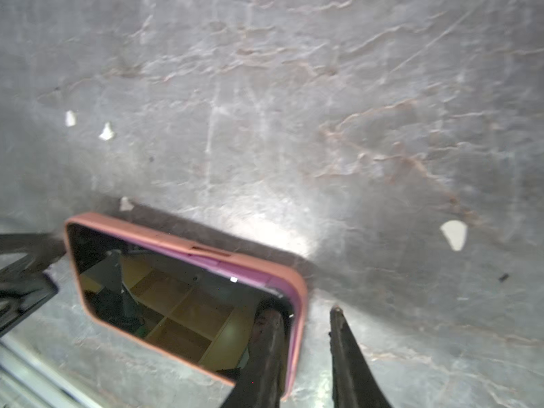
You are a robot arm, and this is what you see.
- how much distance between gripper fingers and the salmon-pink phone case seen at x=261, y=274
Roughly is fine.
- approximately 3 cm
